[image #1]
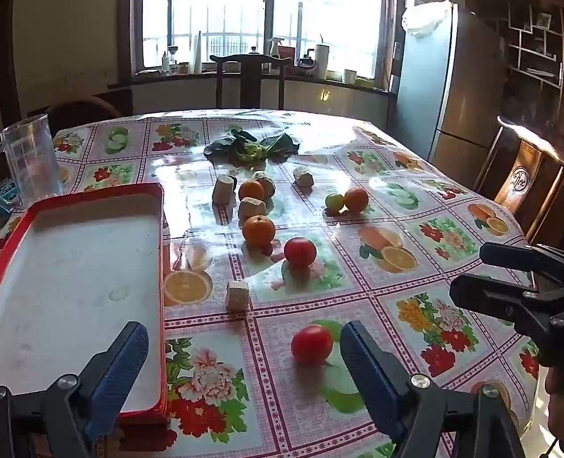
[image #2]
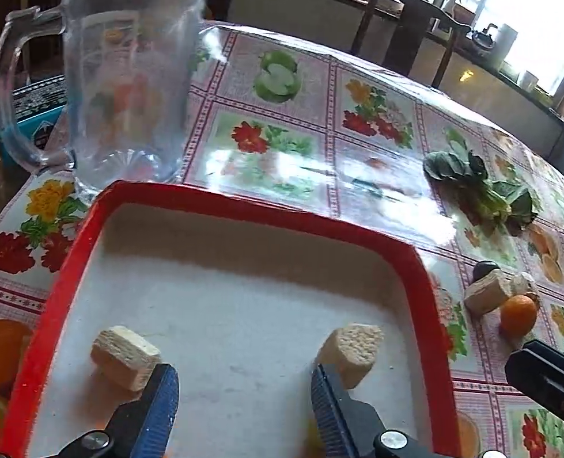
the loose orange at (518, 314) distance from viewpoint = 23.4 cm
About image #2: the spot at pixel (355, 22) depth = 129.2 cm
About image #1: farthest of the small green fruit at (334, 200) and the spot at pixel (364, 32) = the spot at pixel (364, 32)
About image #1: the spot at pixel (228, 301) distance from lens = 21.9 cm
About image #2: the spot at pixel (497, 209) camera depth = 34.2 cm
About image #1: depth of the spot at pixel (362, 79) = 169.2 cm
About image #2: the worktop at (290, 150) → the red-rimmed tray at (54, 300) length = 23.8 cm
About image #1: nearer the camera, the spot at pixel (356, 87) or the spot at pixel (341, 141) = the spot at pixel (341, 141)
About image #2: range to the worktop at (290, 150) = 31.9 cm
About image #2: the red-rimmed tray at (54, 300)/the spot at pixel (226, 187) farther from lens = the spot at pixel (226, 187)
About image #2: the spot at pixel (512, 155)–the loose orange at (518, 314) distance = 35.9 cm
